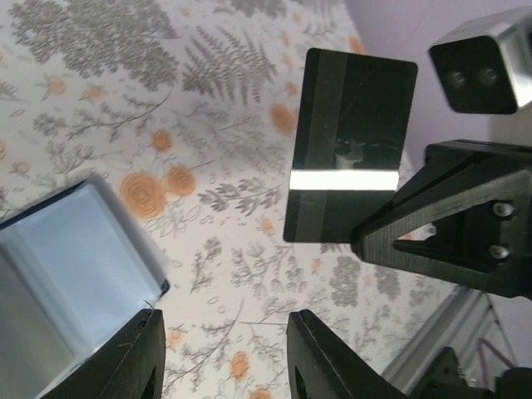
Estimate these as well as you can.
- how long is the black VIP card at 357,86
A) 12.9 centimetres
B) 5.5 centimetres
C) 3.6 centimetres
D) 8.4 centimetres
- D)
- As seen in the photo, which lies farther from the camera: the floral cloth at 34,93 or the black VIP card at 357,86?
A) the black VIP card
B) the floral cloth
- B)
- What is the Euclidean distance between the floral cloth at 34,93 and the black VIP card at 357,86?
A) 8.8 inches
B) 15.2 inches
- A)
